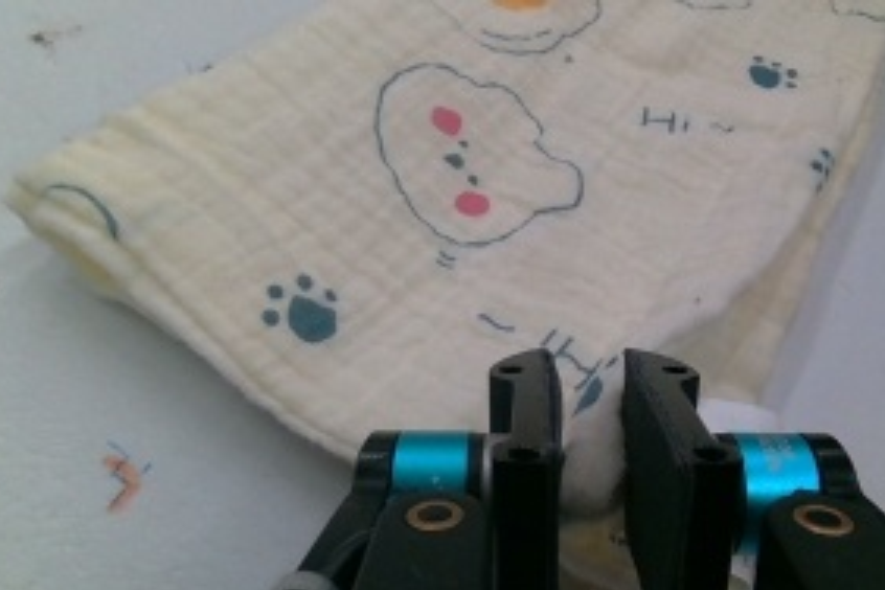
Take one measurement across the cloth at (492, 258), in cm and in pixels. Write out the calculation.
True span ≈ 16.7 cm
Edge pixels: (73, 258), (808, 258)
Span in the image = 808 - 73 = 735 px
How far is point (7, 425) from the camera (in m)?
0.12
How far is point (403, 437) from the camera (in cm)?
8.8
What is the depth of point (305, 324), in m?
0.14
